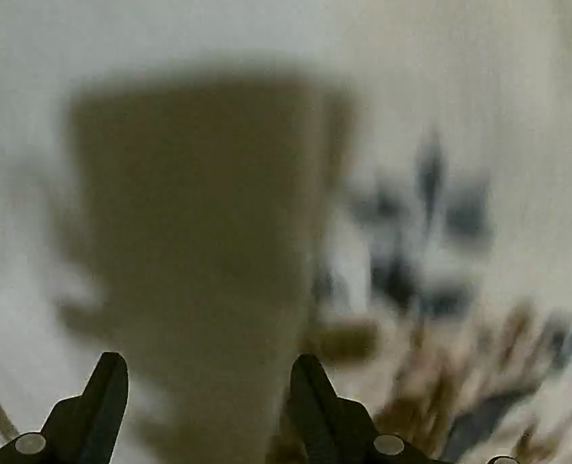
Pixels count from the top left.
The estimated depth of the surface at <53, 107> from the camera is 10.0 cm.
In this image, the depth of the surface at <46, 56> is roughly 9.3 cm.
The surface at <38, 23> appears at a camera distance of 8.8 cm.
The depth at the surface at <399, 462> is 7.3 cm.
The distance between the lens and the surface at <274, 17> is 7.7 cm.
